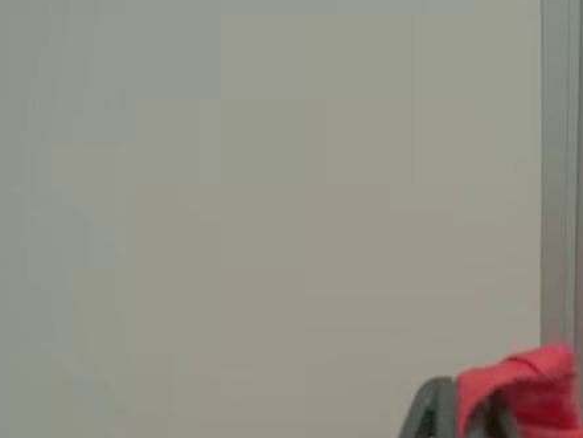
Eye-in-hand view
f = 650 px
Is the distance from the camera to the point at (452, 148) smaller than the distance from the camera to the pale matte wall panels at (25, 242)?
no
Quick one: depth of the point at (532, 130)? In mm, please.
Its depth is about 359 millimeters.
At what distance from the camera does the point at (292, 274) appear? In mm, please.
Maybe 327 millimeters.
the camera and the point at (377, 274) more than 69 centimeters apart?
no
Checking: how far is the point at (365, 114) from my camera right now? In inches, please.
It's roughly 13.0 inches from the lens.
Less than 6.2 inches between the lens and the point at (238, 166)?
no
